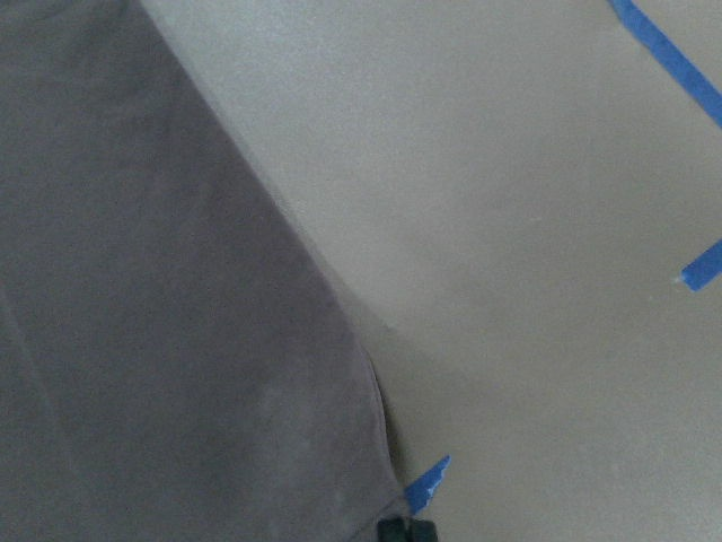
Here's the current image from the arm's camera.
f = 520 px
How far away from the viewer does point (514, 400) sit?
20.6 cm
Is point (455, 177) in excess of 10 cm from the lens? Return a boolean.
true
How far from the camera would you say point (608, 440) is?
20.1 cm
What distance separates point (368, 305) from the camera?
21.7 cm
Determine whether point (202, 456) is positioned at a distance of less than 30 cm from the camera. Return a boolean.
true
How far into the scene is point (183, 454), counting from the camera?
21.4 cm
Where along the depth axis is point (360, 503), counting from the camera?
20.1 cm
